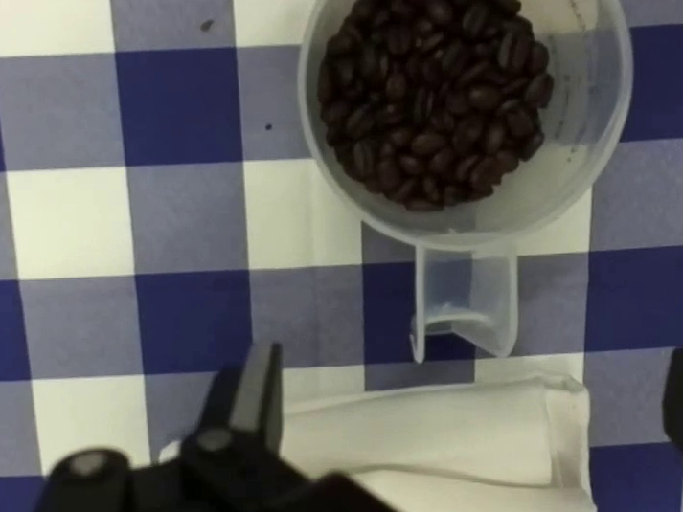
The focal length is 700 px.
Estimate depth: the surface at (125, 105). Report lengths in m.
0.261m
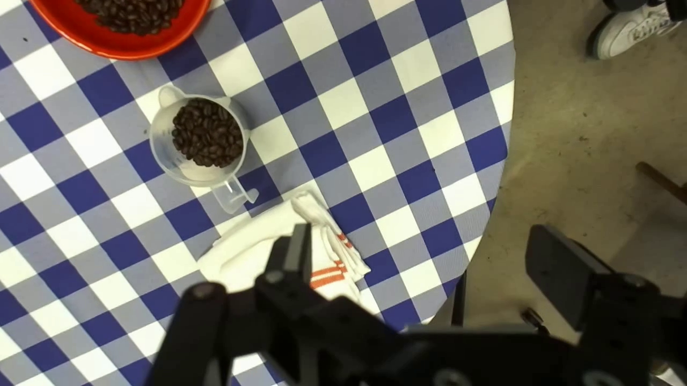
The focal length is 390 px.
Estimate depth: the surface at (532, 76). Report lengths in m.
1.187m
